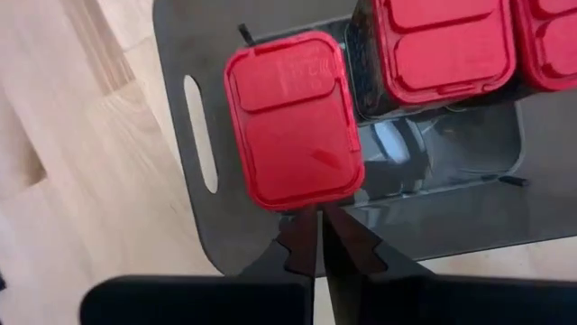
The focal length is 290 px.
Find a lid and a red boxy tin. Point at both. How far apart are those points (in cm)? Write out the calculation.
Lid: pixel (285, 75), depth ≈ 11.2 cm
Red boxy tin: pixel (545, 17), depth ≈ 10.7 cm
Gap in the image plane ≈ 9.8 cm
Depth gap = 11.2 - 10.7 = 0.5 cm
Straight-line distance = √(gap in the image plane² + depth gap²) = √(9.8² + 0.5²) = 9.8 cm
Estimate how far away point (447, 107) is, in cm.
18.8
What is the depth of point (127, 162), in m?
0.209
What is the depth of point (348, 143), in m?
0.113
